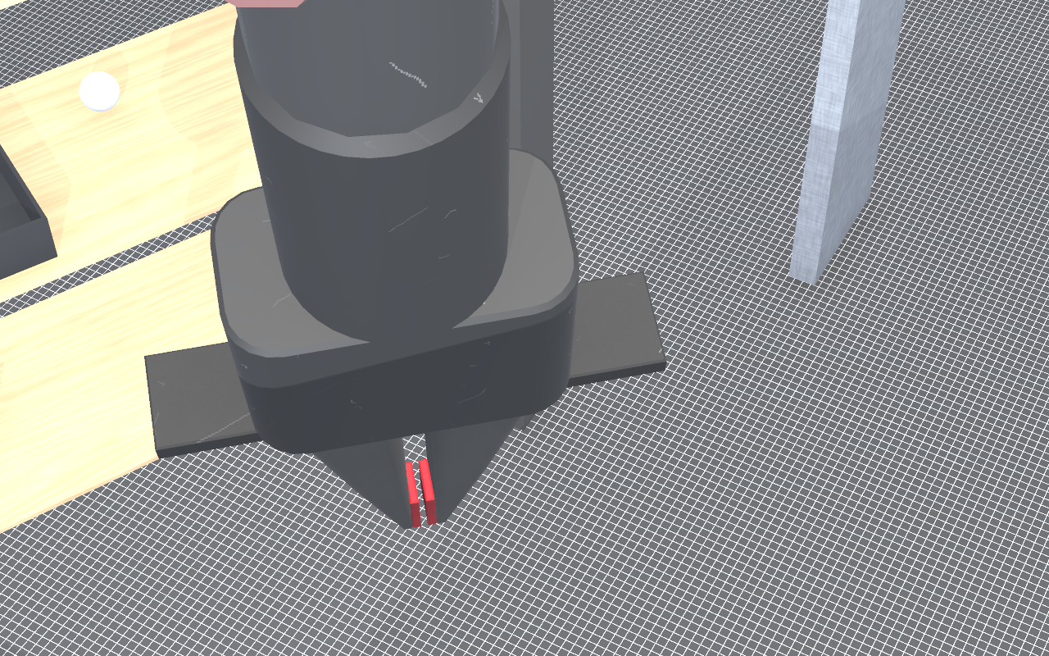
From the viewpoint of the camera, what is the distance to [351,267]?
327 millimetres

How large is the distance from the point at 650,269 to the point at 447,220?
5.947 ft

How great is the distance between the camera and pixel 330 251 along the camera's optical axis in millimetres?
324

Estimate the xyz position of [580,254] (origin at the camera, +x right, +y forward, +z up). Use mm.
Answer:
(65, 2139, 85)

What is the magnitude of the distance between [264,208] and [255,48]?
0.090 meters

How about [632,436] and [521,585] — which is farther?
[632,436]

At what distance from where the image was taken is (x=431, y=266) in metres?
0.330

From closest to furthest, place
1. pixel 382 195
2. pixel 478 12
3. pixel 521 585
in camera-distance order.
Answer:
pixel 478 12 < pixel 382 195 < pixel 521 585

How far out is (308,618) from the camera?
1.805m

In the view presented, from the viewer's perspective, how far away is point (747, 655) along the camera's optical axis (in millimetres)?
1774

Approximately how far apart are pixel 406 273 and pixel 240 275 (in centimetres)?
5.0

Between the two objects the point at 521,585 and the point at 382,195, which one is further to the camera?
the point at 521,585

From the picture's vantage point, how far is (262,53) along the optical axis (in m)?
0.282

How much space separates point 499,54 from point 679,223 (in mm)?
1885

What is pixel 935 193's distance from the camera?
86.78 inches

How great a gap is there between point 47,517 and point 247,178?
42.0cm

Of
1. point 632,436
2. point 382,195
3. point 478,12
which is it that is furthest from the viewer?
point 632,436

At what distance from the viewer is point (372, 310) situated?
342 millimetres

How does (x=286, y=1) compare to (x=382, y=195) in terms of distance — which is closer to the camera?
(x=286, y=1)

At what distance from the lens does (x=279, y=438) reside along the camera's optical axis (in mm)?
396

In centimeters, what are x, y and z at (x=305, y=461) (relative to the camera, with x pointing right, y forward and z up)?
(-23.1, 193.7, -14.0)

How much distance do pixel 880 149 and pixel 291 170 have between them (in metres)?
2.020

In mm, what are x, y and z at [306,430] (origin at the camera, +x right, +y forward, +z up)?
(-46, 391, -22)
